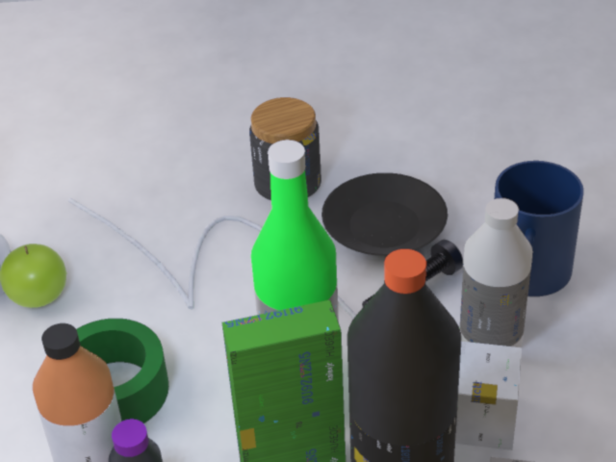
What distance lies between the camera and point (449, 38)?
1645mm

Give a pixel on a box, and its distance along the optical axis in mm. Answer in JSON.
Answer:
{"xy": [488, 395], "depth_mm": 1081}

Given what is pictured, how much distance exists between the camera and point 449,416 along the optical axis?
94.4 cm

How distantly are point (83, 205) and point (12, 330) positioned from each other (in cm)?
20.0

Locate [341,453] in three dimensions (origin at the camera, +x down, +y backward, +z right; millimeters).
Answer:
(203, -1095, 30)

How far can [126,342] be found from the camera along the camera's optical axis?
1203 mm

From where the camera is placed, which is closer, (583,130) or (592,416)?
(592,416)

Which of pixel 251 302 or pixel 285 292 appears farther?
pixel 251 302

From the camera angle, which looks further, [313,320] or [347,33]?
[347,33]

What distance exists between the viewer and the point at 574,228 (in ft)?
4.026

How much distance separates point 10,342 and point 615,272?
25.53 inches

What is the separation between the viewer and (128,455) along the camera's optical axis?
3.334 feet

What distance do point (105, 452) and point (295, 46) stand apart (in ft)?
2.474

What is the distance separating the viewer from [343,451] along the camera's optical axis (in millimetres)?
1094

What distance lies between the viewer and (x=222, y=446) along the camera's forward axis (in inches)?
44.97

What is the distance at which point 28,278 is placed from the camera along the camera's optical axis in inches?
49.13

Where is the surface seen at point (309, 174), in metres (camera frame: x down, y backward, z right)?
(-0.065, -1.378, 0.002)

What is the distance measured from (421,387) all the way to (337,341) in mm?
118
